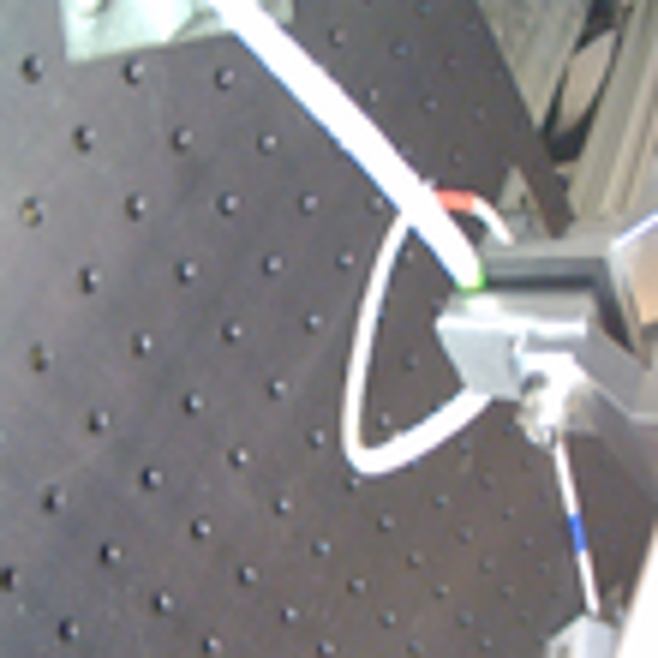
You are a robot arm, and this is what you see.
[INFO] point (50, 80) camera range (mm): 185
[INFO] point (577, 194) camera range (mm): 429
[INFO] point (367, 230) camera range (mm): 264
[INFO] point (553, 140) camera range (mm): 612
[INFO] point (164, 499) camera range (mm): 215
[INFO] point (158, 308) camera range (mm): 211
